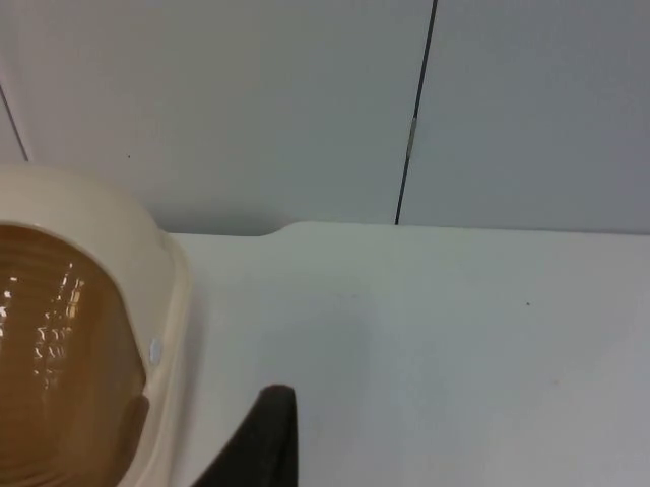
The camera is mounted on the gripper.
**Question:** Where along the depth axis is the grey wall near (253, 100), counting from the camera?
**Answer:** 58.4 centimeters

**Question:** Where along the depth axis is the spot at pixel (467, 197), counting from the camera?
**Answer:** 68.1 centimeters

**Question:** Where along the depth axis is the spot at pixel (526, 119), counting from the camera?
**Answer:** 59.7 centimeters

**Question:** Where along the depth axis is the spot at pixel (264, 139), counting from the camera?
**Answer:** 62.0 centimeters

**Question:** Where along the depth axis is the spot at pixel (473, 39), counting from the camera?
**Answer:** 53.1 centimeters

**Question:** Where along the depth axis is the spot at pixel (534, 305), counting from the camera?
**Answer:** 64.1 centimeters

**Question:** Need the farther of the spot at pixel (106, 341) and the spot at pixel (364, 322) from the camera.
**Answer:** the spot at pixel (364, 322)

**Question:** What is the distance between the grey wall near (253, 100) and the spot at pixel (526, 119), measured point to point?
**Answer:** 26.1 centimeters

